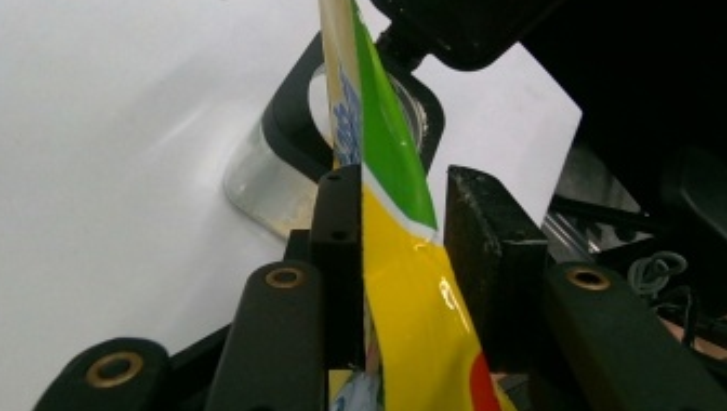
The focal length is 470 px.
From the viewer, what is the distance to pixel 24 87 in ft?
0.696

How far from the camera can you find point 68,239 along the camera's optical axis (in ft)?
0.662

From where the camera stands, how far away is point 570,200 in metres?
1.443

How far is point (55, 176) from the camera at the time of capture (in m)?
0.207

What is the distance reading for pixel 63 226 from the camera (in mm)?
202

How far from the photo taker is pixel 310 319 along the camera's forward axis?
0.065 meters

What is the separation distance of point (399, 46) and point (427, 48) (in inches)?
0.53

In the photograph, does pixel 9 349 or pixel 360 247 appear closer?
pixel 360 247

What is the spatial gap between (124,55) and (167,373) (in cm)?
22.9

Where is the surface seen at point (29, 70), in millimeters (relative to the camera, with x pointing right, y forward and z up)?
(-156, 215, 63)

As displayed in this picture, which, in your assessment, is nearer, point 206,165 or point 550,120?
point 206,165

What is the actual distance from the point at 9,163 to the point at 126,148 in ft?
0.155

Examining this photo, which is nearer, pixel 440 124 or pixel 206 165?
pixel 440 124

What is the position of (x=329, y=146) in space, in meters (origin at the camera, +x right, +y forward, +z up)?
(-0.013, 0.187, 0.024)

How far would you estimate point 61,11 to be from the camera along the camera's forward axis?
232mm

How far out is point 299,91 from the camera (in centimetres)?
19.0
